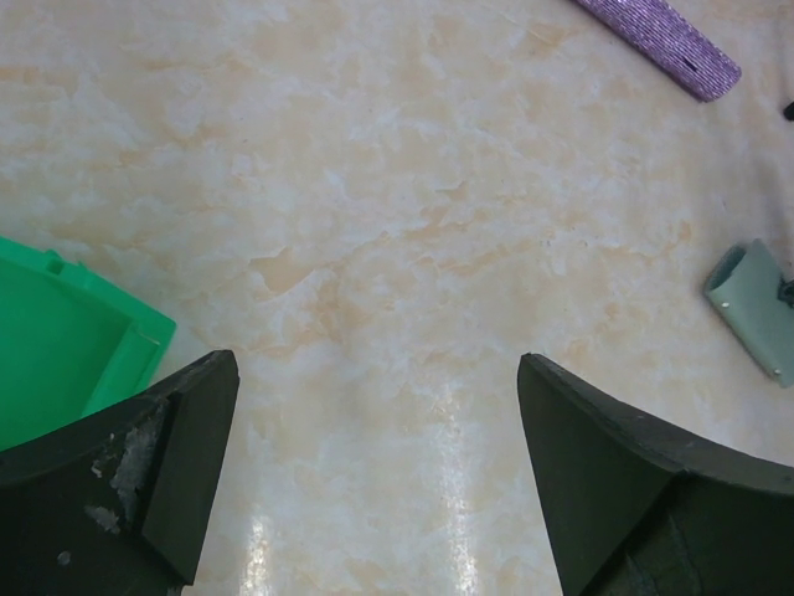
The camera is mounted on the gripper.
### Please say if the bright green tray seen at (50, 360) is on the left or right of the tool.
Left

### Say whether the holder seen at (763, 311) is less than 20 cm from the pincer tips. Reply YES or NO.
NO

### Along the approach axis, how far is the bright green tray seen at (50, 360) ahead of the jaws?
0.09 m

